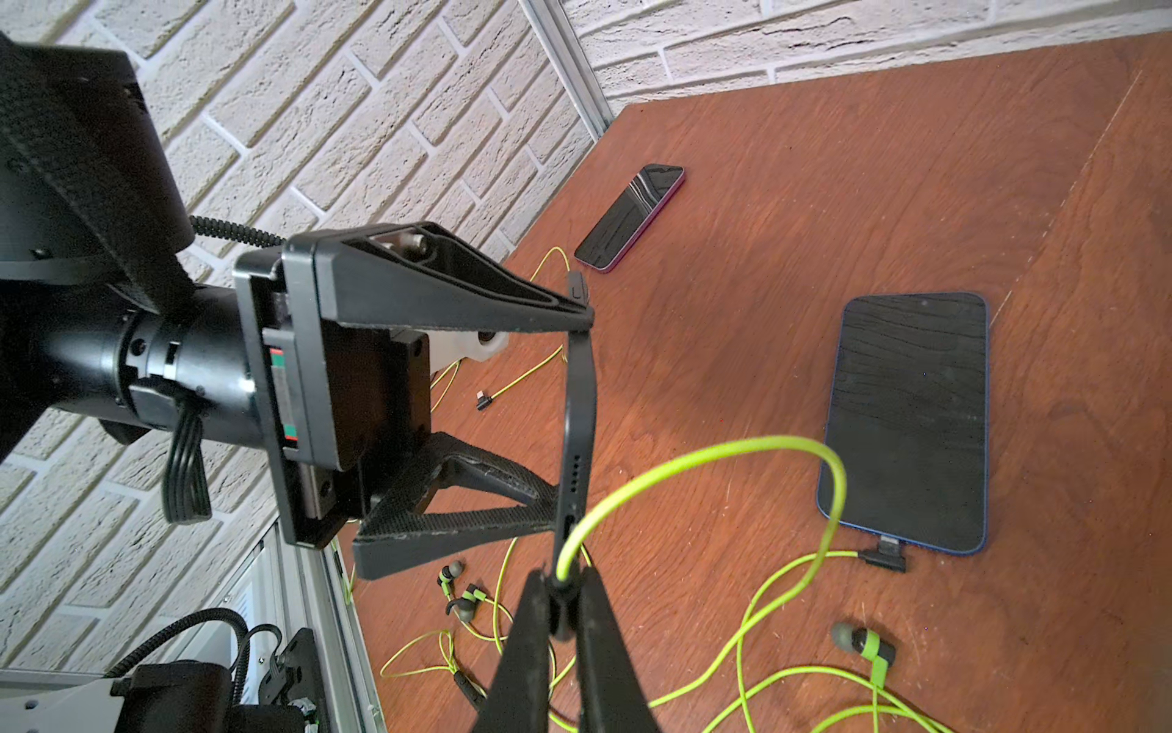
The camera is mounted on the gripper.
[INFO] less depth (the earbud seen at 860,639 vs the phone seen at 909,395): earbud
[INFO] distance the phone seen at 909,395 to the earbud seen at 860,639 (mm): 128
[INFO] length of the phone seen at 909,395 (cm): 14.3
